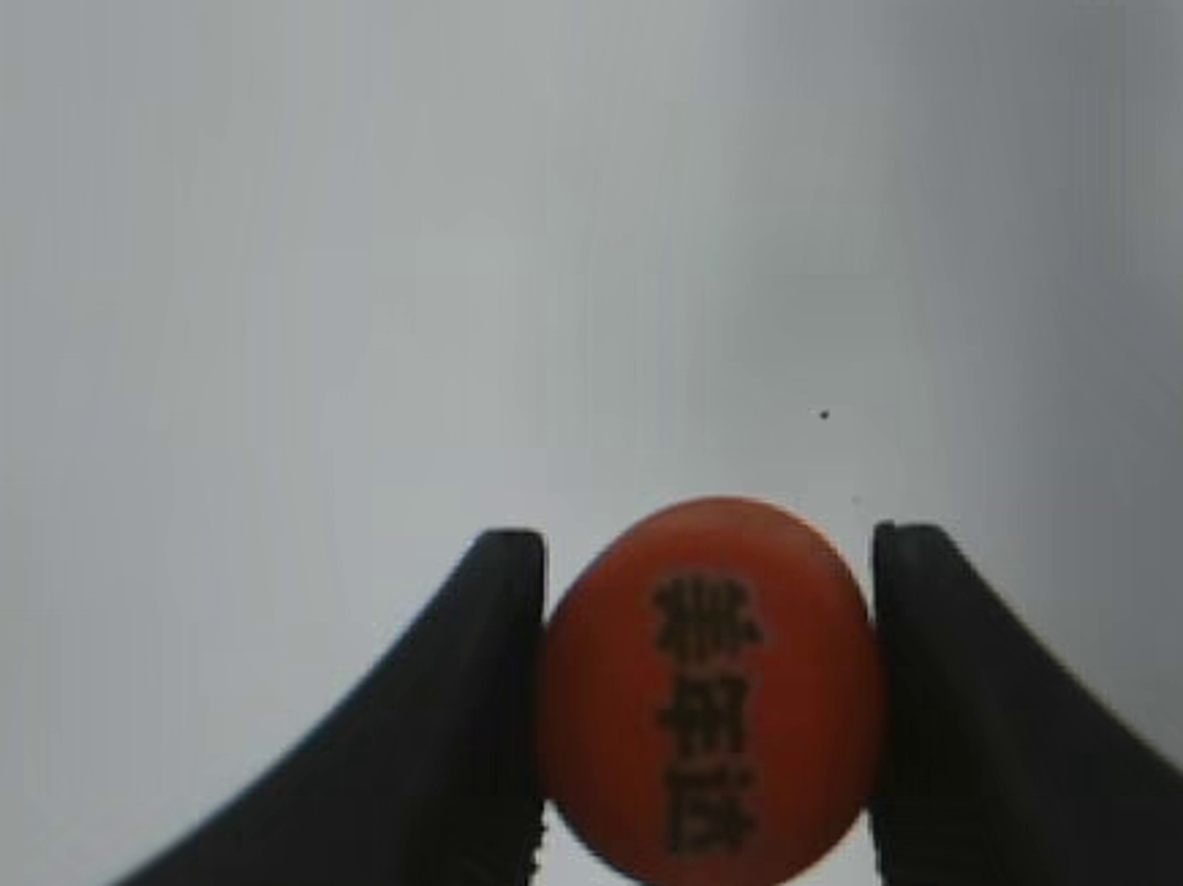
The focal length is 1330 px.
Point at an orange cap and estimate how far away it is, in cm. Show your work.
Position in the image: (711, 697)
Edges: (539, 698), (879, 698)
Size in the image = 879 - 539 = 340 px
Real size ≈ 2.6 cm
Distance = focal length × real size / size in the image = 1330 × 2.6 / 340 = 10.2 cm
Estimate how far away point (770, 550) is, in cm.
10.4
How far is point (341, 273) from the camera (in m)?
0.242
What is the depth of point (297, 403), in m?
0.242
